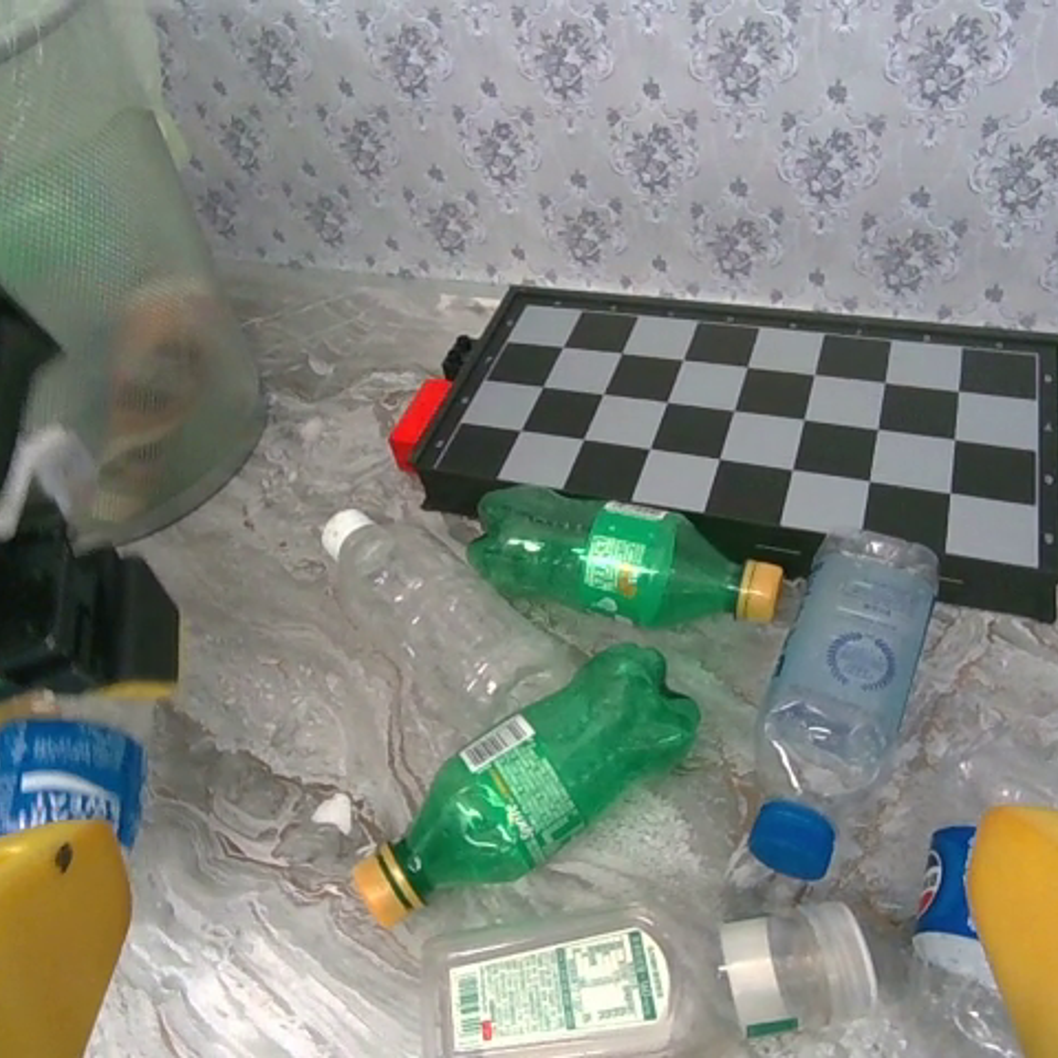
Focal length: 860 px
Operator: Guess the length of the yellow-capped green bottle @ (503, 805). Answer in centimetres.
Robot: 15.3
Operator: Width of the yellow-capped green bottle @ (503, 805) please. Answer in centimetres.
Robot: 5.5
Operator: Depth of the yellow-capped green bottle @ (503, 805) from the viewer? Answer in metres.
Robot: 0.350
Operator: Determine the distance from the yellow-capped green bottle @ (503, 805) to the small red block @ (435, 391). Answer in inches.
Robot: 11.8
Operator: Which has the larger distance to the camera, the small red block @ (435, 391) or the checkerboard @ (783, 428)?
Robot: small red block
